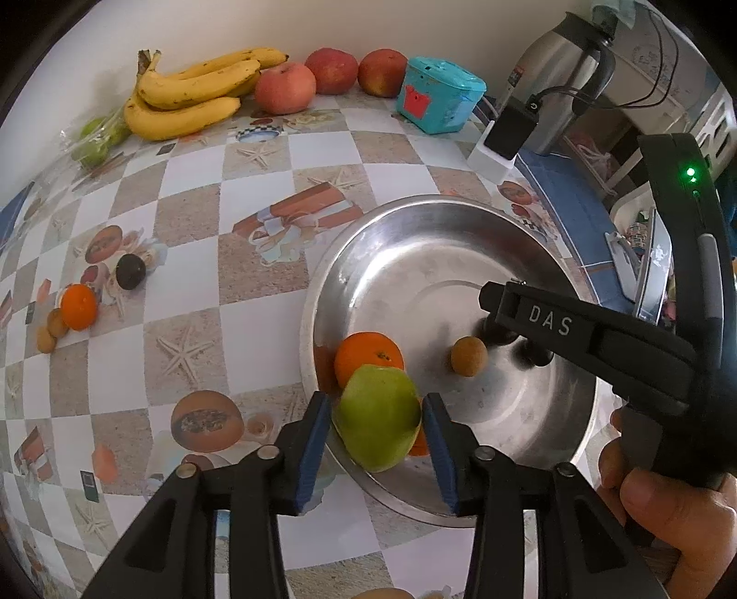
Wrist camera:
Pushing the green fruit at pixel column 377, row 417 to the steel bowl at pixel column 405, row 273 moves it, in depth from the camera, farther
Considering only the image's vertical axis, the way the steel bowl at pixel column 405, row 273 lies from the green fruit at pixel column 377, row 417 is up.
